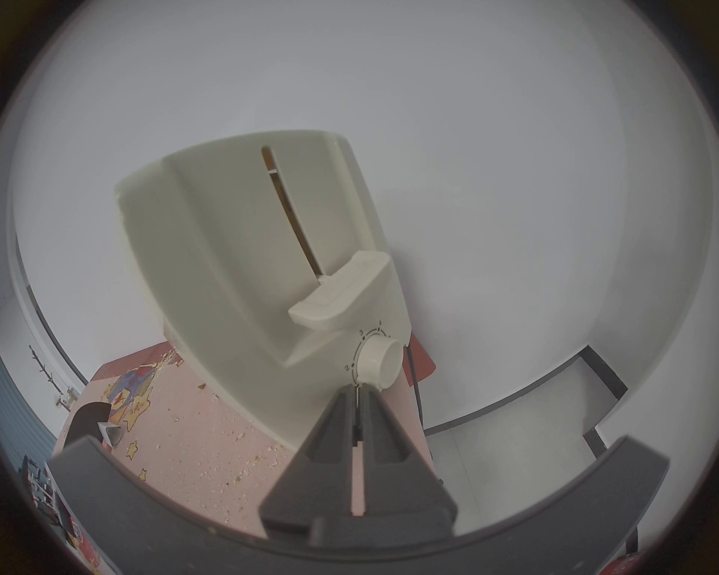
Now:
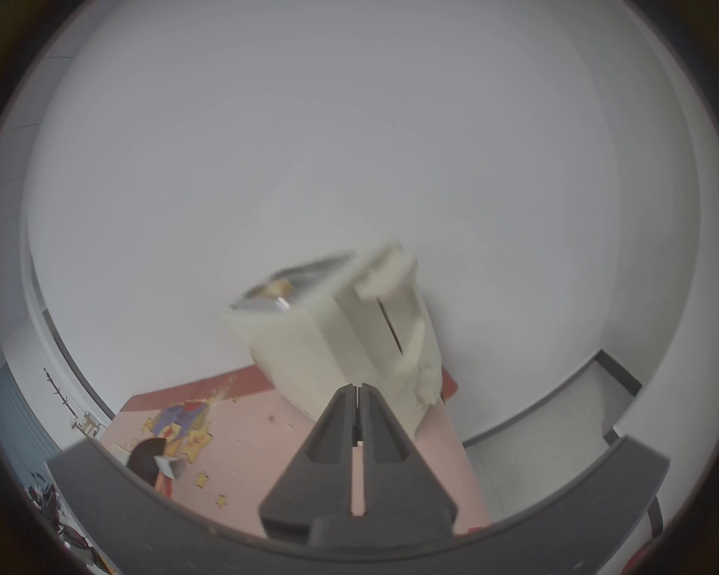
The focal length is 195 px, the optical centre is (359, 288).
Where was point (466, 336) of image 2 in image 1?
[445, 310]
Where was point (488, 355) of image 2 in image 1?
[469, 336]
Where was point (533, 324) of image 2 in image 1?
[522, 306]
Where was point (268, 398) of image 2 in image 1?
hidden
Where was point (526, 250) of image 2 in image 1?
[522, 217]
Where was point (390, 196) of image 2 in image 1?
[360, 127]
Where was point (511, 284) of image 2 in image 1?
[502, 255]
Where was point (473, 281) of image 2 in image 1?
[458, 245]
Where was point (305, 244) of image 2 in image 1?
hidden
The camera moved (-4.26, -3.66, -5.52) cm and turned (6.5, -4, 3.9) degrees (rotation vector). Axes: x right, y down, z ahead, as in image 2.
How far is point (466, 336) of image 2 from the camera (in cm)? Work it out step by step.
Same point in image 1: (445, 310)
Lens distortion: too large to triangulate
Estimated depth ≈ 39.9 cm
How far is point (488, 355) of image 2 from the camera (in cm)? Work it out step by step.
Same point in image 1: (469, 336)
Lens distortion: too large to triangulate
Estimated depth ≈ 42.9 cm
